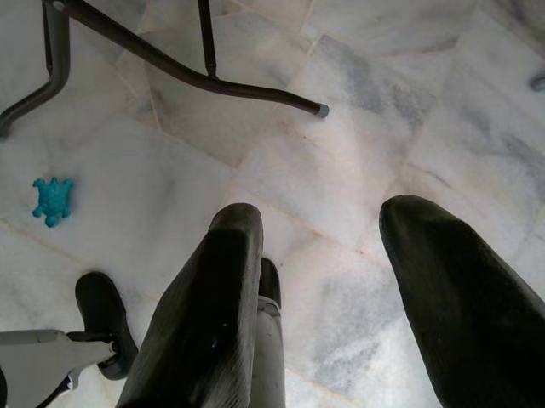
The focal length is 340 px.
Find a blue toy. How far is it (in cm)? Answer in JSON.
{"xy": [54, 201], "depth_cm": 62.8}
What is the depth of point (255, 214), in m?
0.098
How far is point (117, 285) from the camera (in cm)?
63.3
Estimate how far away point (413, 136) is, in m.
0.692
